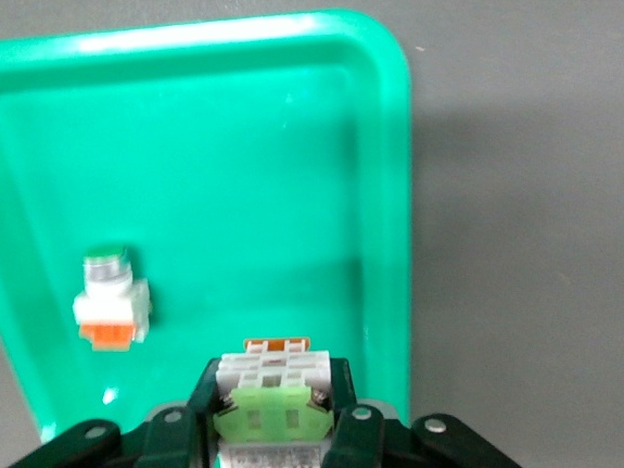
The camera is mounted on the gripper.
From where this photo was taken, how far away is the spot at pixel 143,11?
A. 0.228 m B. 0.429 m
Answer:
A.
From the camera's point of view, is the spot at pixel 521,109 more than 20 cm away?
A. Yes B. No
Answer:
A.
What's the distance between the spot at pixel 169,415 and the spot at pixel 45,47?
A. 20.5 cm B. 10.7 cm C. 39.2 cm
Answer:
A.
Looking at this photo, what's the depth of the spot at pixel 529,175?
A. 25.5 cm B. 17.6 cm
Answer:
A.
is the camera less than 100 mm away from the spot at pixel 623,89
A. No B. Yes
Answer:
A.
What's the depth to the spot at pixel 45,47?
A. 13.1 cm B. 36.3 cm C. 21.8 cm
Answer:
C.
